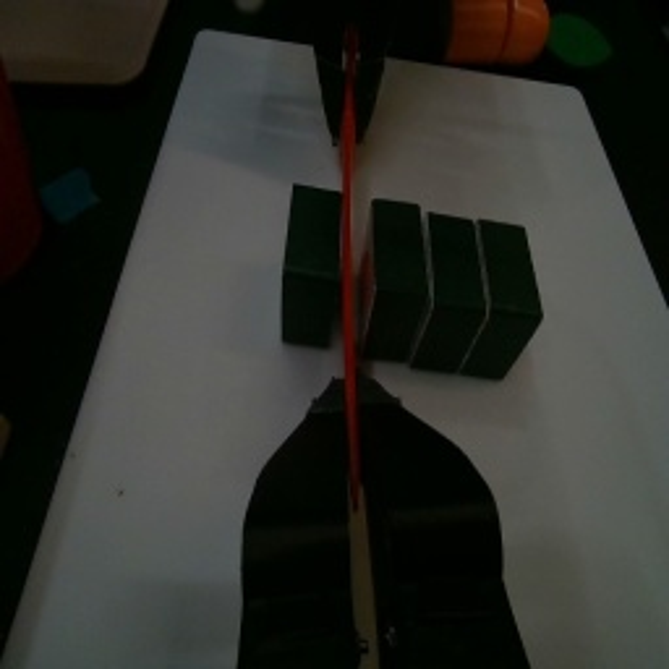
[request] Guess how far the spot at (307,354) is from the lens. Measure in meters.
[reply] 0.164 meters
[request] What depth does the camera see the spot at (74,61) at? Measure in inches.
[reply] 9.3 inches
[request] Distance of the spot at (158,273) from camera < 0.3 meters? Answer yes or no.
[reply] yes
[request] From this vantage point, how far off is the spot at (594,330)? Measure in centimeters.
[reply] 18.5 centimeters
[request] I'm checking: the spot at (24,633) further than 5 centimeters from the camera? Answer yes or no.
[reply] yes
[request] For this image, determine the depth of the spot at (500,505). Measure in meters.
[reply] 0.143 meters
